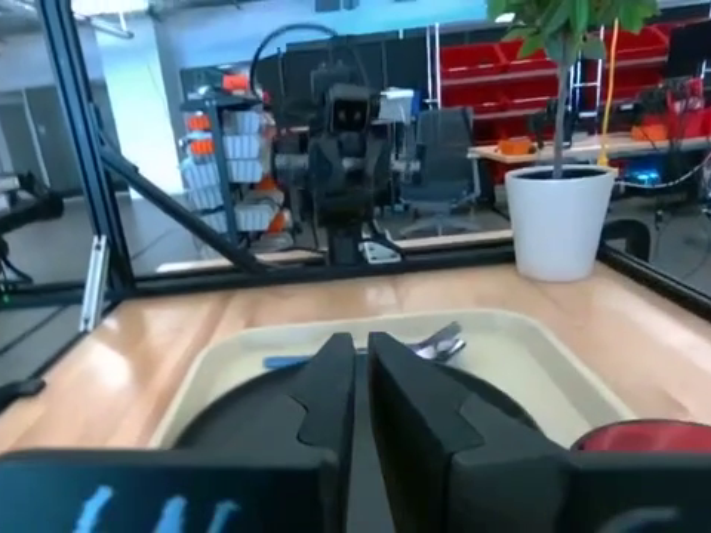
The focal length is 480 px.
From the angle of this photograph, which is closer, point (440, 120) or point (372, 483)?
point (372, 483)

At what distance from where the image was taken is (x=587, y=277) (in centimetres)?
65.3

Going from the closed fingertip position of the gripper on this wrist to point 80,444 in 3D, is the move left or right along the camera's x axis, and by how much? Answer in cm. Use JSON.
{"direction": "left", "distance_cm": 23.2}

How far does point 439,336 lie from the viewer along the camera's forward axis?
1.623ft

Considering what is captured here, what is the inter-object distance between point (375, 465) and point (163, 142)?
505.0 centimetres

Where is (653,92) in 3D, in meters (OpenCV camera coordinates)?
(1.623, -0.953, 2.747)

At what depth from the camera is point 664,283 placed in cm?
57.0

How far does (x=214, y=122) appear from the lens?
8.233 ft

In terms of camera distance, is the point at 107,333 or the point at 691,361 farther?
the point at 107,333

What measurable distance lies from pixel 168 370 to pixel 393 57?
4503mm

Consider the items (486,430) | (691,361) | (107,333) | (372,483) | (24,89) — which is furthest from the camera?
(24,89)

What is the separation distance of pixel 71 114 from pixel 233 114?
204.1 cm

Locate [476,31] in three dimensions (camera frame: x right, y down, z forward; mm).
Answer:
(1122, -2210, 4586)

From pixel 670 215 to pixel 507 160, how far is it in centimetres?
180.3

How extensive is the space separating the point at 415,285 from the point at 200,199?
2363mm

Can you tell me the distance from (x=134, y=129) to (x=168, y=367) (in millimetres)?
4915

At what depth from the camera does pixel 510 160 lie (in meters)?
2.566

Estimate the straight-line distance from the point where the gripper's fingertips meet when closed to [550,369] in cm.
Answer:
37.4

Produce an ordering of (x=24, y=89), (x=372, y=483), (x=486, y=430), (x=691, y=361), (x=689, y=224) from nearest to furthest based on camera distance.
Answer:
(x=486, y=430)
(x=372, y=483)
(x=691, y=361)
(x=689, y=224)
(x=24, y=89)

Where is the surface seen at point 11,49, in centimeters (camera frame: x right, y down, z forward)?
(-315.5, -199.2, 405.3)

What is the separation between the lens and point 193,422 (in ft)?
1.137

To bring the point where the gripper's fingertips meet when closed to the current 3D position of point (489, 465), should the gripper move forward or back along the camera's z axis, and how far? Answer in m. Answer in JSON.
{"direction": "back", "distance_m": 0.059}

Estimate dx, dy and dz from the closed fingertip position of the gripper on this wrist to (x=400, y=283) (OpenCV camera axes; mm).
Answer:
(63, 6, 586)

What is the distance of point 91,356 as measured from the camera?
538mm

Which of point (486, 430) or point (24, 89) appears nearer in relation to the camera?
point (486, 430)

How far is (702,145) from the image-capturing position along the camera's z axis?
2535mm

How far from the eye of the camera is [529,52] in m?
0.577
